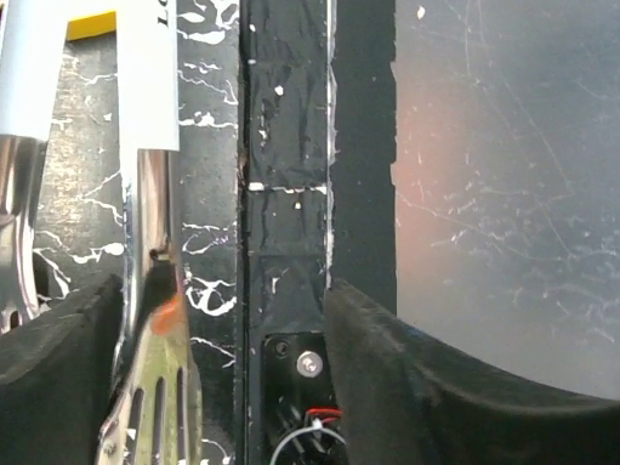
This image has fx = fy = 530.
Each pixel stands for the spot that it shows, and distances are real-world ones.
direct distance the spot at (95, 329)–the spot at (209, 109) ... 30.8 cm
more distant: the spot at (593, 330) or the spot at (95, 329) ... The spot at (593, 330)
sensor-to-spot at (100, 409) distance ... 11.1 cm
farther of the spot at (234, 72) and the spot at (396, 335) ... The spot at (234, 72)
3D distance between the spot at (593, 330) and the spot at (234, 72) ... 37.1 cm
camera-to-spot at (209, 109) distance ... 39.1 cm
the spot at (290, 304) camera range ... 41.2 cm
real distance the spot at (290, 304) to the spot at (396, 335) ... 31.2 cm
